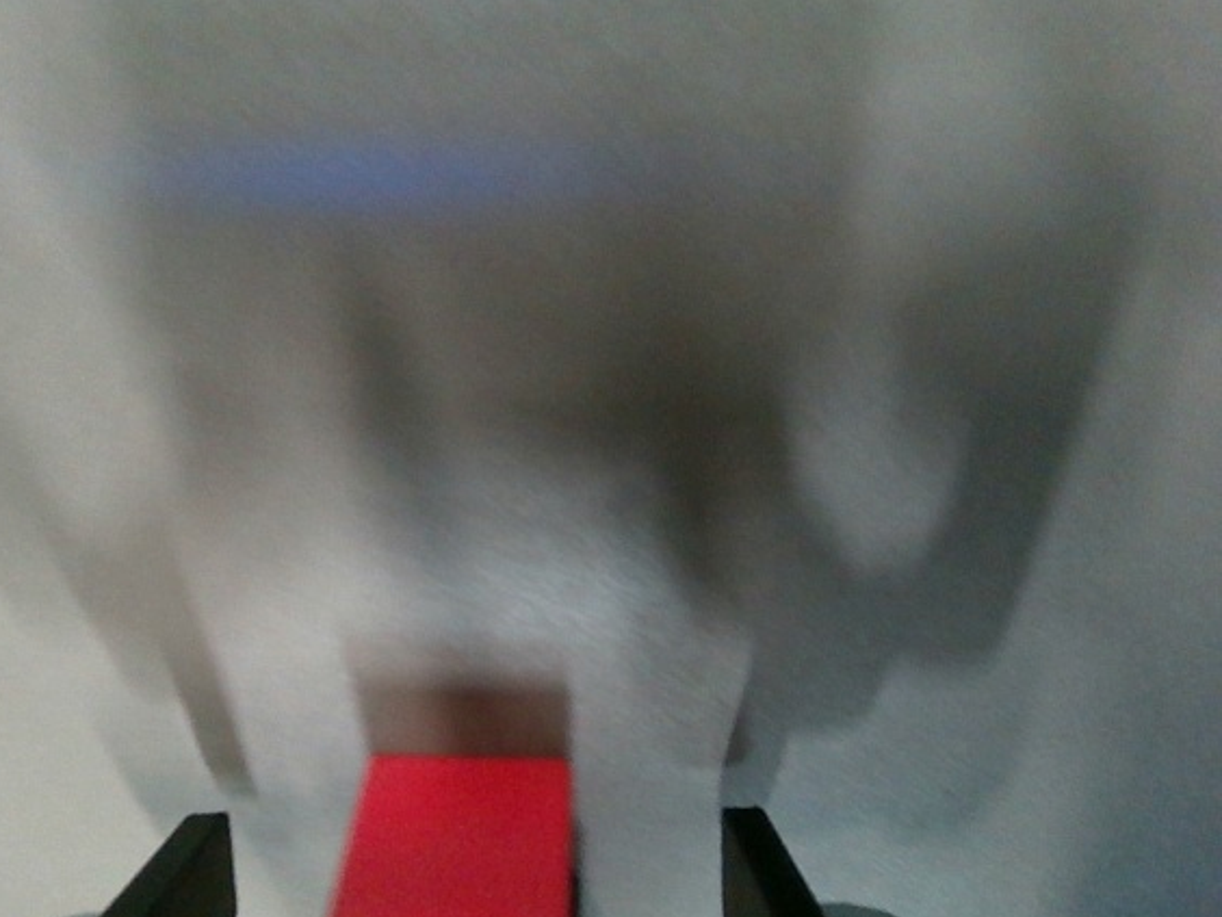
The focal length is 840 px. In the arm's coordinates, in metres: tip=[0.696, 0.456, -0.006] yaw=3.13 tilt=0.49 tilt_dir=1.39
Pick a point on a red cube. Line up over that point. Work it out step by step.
Red cube: pixel (458, 887)
Spot straight below the gripper: (478, 824)
Error right in the picture: about 0.001 m
Error up in the picture: about 0.017 m (as if seen from straight overhead; perspective puts the point's pixel below the landing spot)
Picture right, in the arm's axes = (cos(yaw), sin(yaw)) = (cos(3.13), sin(3.13)) = (-1.000, 0.012)
Picture up, in the arm's axes = (-sin(yaw), cos(yaw)) = (-0.012, -1.000)
Move = error right * picture right + error up * picture up = 0.001 * (-1.000, 0.012) + 0.017 * (-0.012, -1.000) = (-0.001, -0.017) m
New position = tip + move = (0.696, 0.456) + (-0.001, -0.017) = (0.695, 0.439) m
Distance to move = sqrt((-0.001)^2 + (-0.017)^2) = 0.017 m
Lined up before the move (within 0.02 m)? 0.017 < 0.02, so yes
